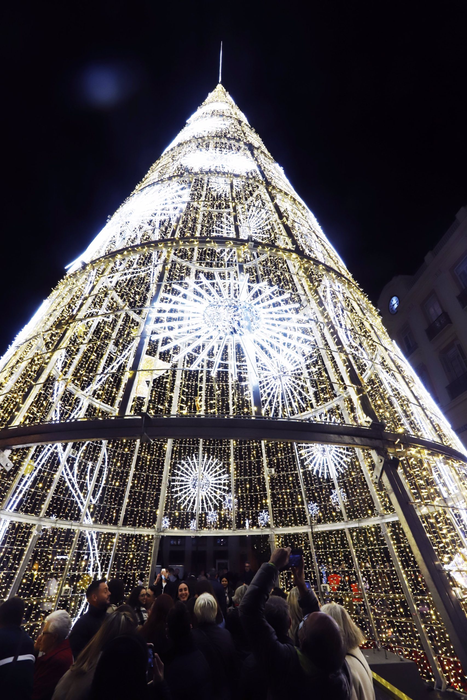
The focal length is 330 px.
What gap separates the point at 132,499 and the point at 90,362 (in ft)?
14.4

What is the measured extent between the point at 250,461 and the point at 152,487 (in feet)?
10.9

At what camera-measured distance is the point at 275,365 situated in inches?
456

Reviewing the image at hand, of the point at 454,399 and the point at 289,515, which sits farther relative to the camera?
the point at 454,399

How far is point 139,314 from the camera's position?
10.8 m

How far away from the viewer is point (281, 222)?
8.02 metres

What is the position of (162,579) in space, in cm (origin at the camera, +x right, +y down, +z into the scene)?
(-161, 524, 743)

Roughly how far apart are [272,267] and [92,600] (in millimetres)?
7630

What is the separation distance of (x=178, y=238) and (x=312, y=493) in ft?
28.8

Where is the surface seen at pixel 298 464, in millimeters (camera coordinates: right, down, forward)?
(2079, 3659, 10359)

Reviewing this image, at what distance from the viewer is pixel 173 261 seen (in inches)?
311

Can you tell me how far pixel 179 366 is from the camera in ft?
35.1

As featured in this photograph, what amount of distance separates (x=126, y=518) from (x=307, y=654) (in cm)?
928

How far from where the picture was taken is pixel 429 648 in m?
4.77

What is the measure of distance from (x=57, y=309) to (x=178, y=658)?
19.3ft

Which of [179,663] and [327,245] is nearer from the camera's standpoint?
[179,663]

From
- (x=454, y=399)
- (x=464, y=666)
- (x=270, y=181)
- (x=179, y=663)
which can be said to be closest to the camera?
(x=179, y=663)

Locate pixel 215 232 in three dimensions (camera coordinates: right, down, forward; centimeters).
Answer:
(-58, -386, 1067)

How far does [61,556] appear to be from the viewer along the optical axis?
8.27 metres

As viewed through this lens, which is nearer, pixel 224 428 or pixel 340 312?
pixel 224 428

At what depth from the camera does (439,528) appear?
225 inches

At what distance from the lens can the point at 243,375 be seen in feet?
40.4

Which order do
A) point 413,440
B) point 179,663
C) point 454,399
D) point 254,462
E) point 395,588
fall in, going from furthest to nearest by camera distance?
point 454,399 → point 254,462 → point 395,588 → point 413,440 → point 179,663
